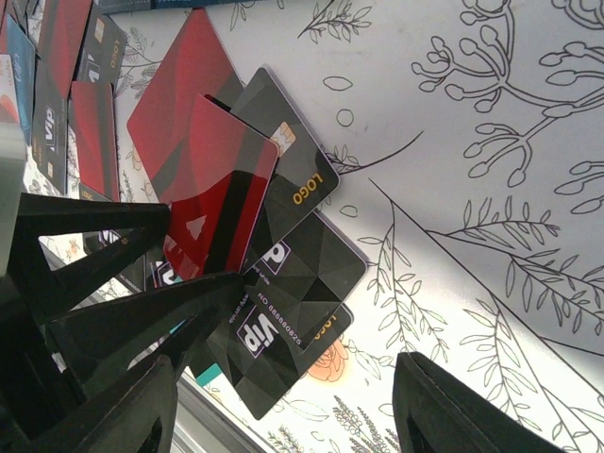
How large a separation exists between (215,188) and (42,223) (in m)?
0.070

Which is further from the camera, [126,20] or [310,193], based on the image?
[126,20]

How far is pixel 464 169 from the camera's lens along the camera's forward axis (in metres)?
0.112

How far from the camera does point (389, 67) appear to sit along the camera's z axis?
12.0cm

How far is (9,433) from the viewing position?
0.099m

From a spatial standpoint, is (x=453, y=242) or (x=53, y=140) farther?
(x=53, y=140)

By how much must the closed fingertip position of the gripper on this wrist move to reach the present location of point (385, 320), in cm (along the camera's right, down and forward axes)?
(3.1, -0.3, 4.2)

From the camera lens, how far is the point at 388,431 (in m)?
0.144

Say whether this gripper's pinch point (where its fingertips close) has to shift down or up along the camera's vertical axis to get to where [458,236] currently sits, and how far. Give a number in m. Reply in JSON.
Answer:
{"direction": "up", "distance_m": 0.032}

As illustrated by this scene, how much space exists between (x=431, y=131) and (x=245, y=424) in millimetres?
163

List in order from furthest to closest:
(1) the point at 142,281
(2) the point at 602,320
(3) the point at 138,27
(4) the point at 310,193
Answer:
1. (1) the point at 142,281
2. (3) the point at 138,27
3. (4) the point at 310,193
4. (2) the point at 602,320

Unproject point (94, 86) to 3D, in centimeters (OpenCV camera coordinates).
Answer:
(-12.3, -8.3, 23.2)

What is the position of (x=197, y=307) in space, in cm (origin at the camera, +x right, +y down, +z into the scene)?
(-4.0, 3.1, 15.4)

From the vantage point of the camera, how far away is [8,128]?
0.294ft

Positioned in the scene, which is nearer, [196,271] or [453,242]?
[453,242]

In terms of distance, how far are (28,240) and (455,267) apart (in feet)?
0.513

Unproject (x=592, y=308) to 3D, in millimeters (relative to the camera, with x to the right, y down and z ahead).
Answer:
(69, 20, 99)

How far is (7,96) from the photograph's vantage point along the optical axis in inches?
13.03

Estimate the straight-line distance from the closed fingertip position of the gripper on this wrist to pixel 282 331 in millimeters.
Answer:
73

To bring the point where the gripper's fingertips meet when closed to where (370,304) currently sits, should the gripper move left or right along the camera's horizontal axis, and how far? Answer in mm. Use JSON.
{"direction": "right", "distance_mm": 26}

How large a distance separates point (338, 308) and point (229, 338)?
70 mm

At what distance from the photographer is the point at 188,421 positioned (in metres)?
0.235

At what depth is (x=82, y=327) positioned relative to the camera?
114mm

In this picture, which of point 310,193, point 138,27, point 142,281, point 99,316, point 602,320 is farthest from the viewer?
point 142,281

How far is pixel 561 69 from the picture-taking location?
0.095 m

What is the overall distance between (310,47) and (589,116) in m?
0.082
